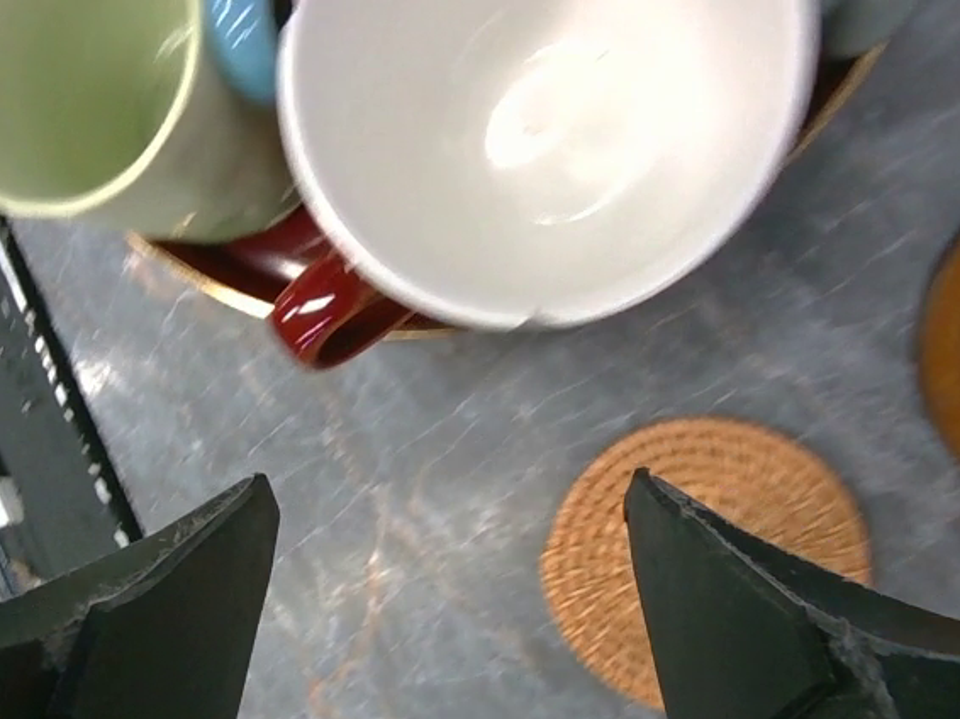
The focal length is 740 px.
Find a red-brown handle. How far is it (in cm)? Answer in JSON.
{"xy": [333, 317], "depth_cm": 17.7}
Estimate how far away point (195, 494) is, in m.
0.279
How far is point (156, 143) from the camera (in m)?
0.166
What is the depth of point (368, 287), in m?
0.174
